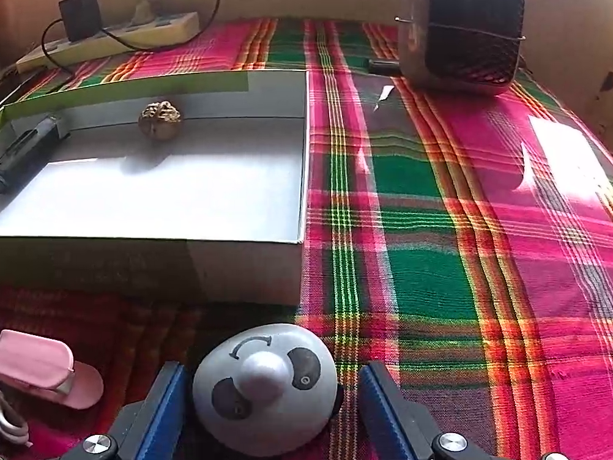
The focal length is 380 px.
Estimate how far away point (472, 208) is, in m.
0.179
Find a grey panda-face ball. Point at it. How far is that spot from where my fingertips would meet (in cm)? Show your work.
Where the fingertips would meet: at (273, 378), depth ≈ 12.9 cm
Grey panda-face ball: at (264, 393), depth ≈ 10.1 cm
Ahead = object depth - fingertip depth = 10.1 - 12.9 = -2.8 cm
Right of the fingertips ≈ -0.3 cm
Down from the fingertips ≈ -0.4 cm
Straight-line distance = √(ahead² + right² + down²) = √((-2.8)² + (-0.3)² + (-0.4)²) = 2.8 cm
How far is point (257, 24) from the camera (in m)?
0.419
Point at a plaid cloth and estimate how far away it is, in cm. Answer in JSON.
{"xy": [481, 252], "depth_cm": 16.0}
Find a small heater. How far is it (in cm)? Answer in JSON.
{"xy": [461, 23], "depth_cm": 21.7}
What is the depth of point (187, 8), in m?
0.439
